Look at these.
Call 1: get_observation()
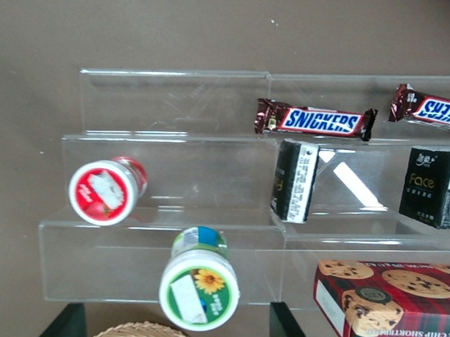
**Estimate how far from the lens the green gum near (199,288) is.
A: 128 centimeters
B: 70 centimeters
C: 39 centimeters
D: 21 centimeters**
D

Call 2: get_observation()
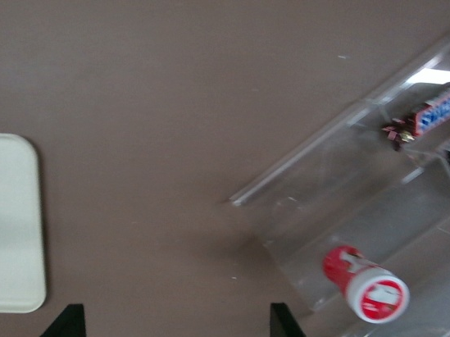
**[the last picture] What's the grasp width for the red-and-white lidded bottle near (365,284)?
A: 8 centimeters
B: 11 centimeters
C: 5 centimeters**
C

